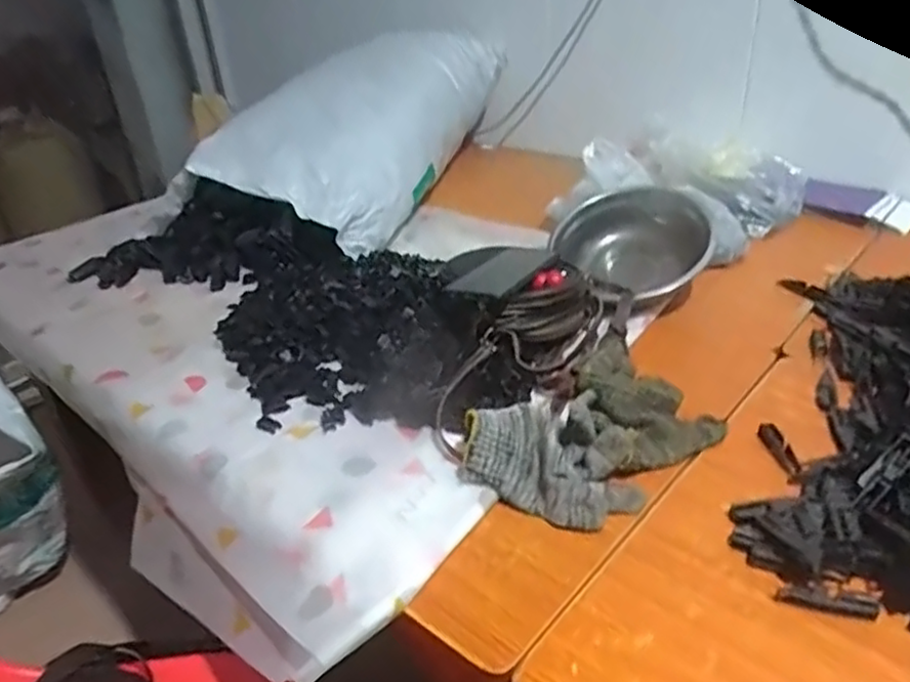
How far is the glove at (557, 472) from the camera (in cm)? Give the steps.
Endpoints: (465, 417), (642, 507)
Physical span ≈ 17.5 cm
Span in the image = √((642 − 465)² + (507 − 417)²) = 199 px
Focal length ≈ 690 px
Depth = focal length × physical span ÷ span in the image = 690 × 17.5 ÷ 199 = 60.7 cm
